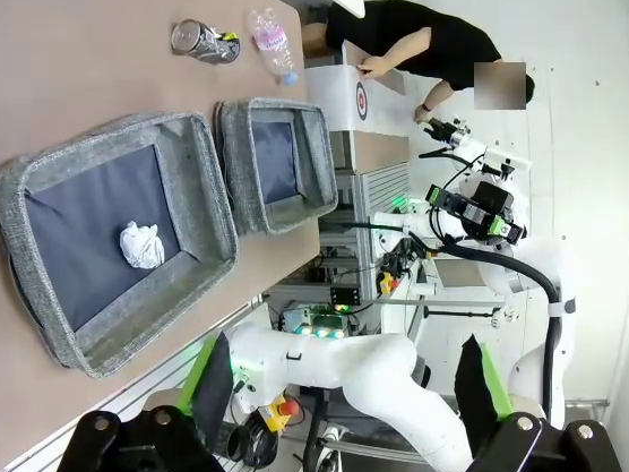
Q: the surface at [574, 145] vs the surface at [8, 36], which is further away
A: The surface at [574, 145]
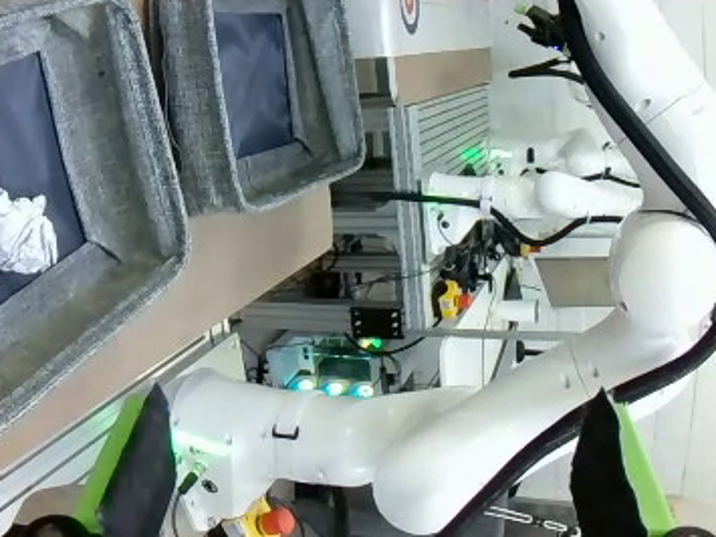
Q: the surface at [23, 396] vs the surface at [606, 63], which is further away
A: The surface at [606, 63]
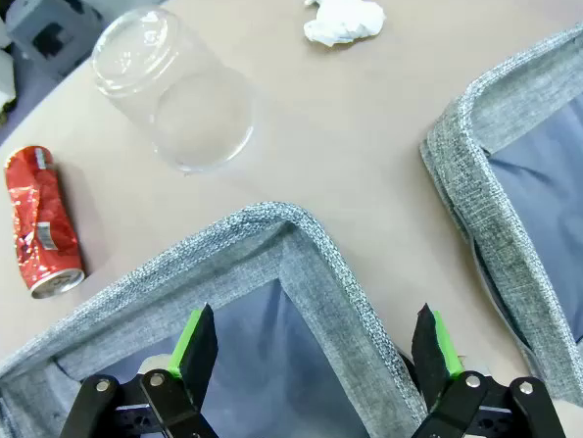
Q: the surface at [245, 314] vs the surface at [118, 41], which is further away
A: The surface at [245, 314]
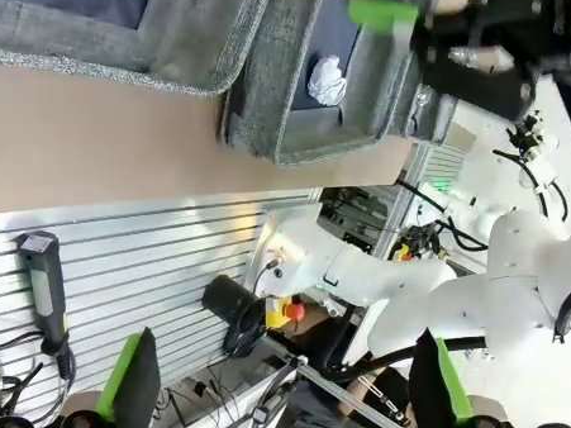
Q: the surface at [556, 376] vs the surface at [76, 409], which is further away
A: The surface at [556, 376]
